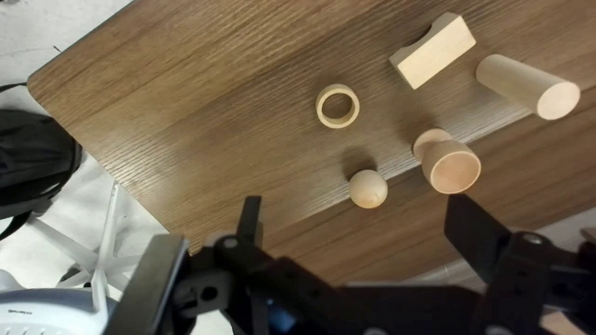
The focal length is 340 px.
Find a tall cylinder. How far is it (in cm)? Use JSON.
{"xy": [526, 85], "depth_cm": 26.3}
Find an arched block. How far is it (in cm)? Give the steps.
Position in the image: (434, 50)
Edges: (423, 36), (446, 66)
Apparent span = √((446 - 423)² + (66 - 36)²) = 38 px
Real span ≈ 3.3 cm
Distance from the camera = focal length × real span / apparent span = 340 × 3.3 / 38 = 29.5 cm
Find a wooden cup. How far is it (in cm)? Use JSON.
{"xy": [454, 168], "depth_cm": 32.7}
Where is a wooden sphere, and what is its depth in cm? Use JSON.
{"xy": [368, 188], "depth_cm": 35.2}
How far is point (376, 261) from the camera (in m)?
0.46
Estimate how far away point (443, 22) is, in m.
0.29
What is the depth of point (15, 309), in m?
0.75
